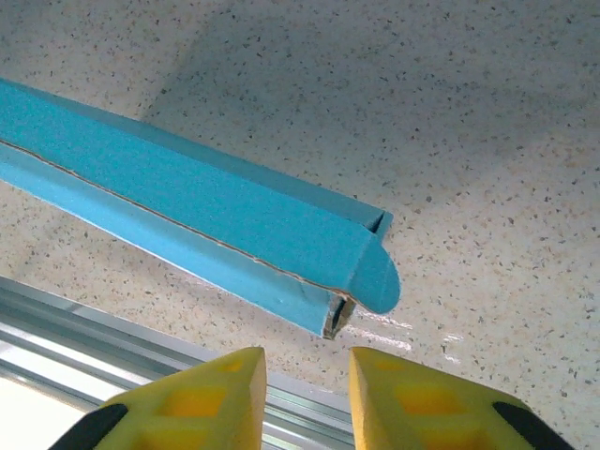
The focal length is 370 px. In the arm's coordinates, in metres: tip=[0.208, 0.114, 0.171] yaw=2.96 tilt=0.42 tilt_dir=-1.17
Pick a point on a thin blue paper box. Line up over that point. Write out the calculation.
Thin blue paper box: pixel (292, 246)
Spot straight below the gripper: (327, 324)
Offset right in the image ≈ -0.008 m
Offset up in the image ≈ 0.027 m
Image right, in the arm's axes = (cos(yaw), sin(yaw)) = (cos(2.96), sin(2.96)) = (-0.984, 0.181)
Image up, in the arm's axes = (-sin(yaw), cos(yaw)) = (-0.181, -0.984)
Move = offset right × image right + offset up × image up = -0.008 × (-0.984, 0.181) + 0.027 × (-0.181, -0.984) = (0.003, -0.028) m
Target = tip + move = (0.208, 0.114) + (0.003, -0.028) = (0.211, 0.086) m
Length of the move = √(0.003² + (-0.028)²) = 0.028 m
Lined up before the move (within 0.02 m)? 0.028 ≥ 0.02, so no
